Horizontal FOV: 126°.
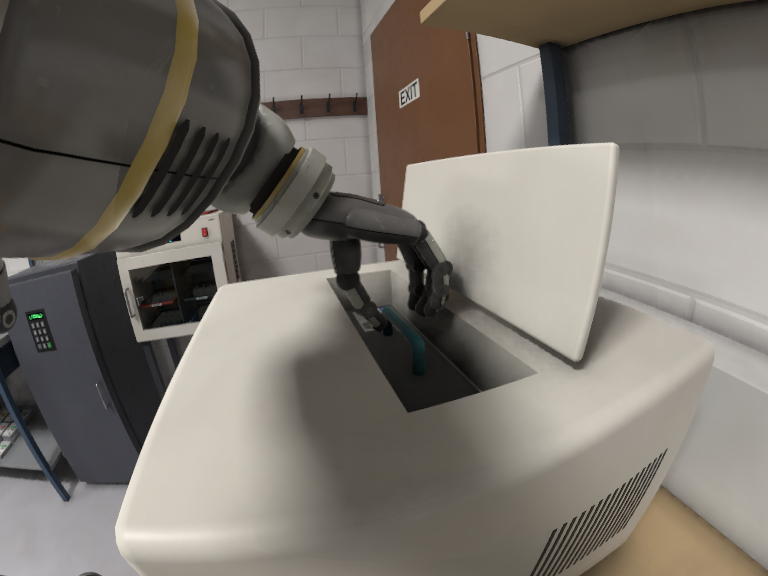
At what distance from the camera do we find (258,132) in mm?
194

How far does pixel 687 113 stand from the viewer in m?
0.298

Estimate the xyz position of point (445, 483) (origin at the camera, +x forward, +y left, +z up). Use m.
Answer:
(0.116, -0.023, -0.074)

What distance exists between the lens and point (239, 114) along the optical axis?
0.105 meters

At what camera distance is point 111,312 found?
1.265m

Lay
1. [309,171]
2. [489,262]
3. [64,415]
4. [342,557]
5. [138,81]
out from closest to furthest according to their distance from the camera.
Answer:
[138,81]
[342,557]
[309,171]
[489,262]
[64,415]

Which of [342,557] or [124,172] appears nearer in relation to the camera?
[124,172]

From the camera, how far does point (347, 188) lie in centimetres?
178.2

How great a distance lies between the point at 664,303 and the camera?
0.400 m

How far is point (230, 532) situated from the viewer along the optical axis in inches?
3.69

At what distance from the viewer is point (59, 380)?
1028mm

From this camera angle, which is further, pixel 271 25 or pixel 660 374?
pixel 271 25

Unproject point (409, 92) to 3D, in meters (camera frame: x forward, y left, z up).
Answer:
(1.124, -0.092, 0.707)

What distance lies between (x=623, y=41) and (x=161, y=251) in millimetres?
1570

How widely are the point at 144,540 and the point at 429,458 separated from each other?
0.388ft

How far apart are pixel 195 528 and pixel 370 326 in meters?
0.281

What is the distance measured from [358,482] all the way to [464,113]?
36.02 inches

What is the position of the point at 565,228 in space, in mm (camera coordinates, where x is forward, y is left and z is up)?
(177, -102, 34)

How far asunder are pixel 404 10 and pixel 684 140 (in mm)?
1131

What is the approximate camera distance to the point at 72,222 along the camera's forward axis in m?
0.060

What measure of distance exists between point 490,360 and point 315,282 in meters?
0.230

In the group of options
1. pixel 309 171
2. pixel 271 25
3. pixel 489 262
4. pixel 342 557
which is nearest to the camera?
pixel 342 557
